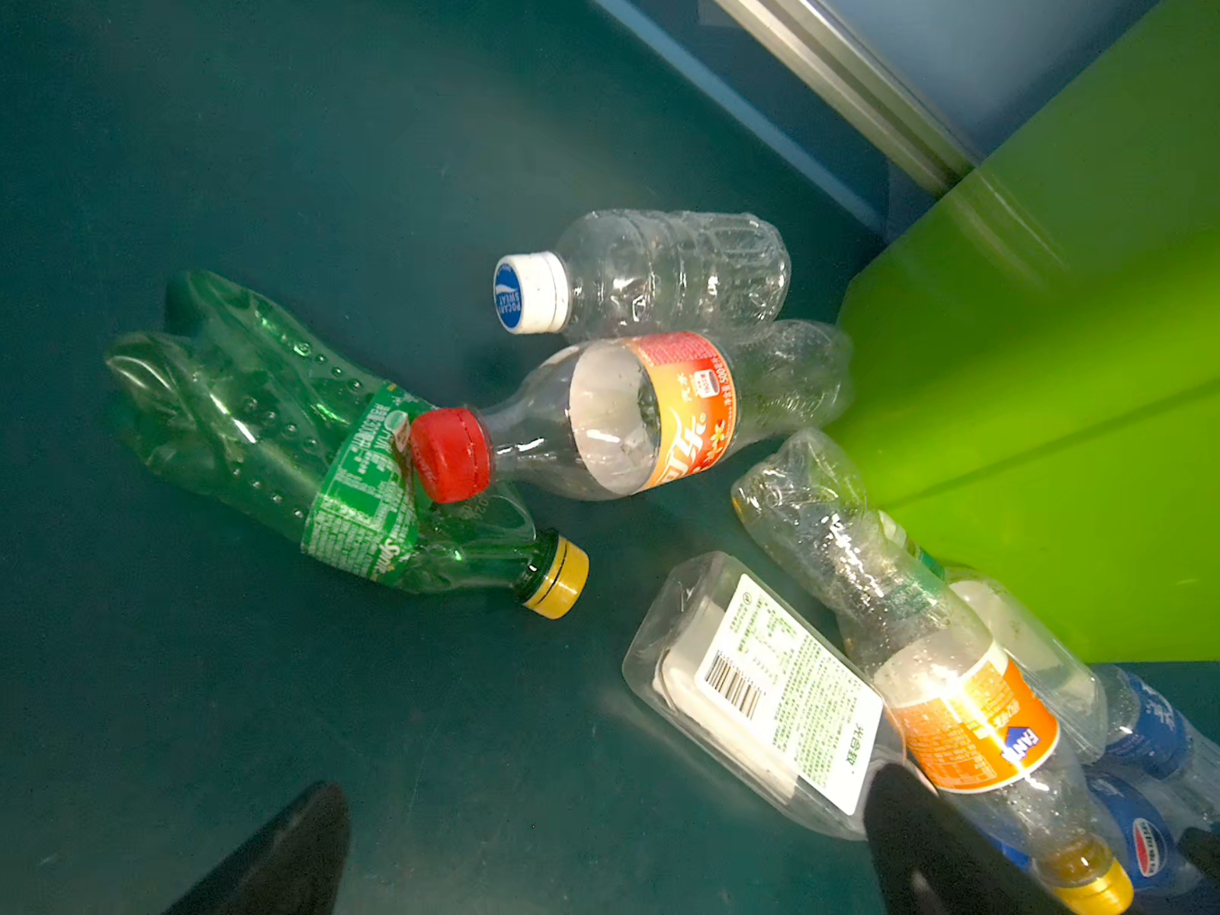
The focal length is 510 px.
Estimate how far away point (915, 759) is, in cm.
23.6
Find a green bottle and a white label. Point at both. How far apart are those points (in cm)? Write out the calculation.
Green bottle: at (250, 417), depth ≈ 14.4 cm
White label: at (769, 672), depth ≈ 20.8 cm
Difference across the image ≈ 18.9 cm
Depth difference = 20.8 − 14.4 = 6.4 cm
Distance = √(difference across the image² + depth difference²) = √(18.9² + 6.4²) = 20.0 cm
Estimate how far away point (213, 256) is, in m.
0.195
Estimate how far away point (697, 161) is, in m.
0.351
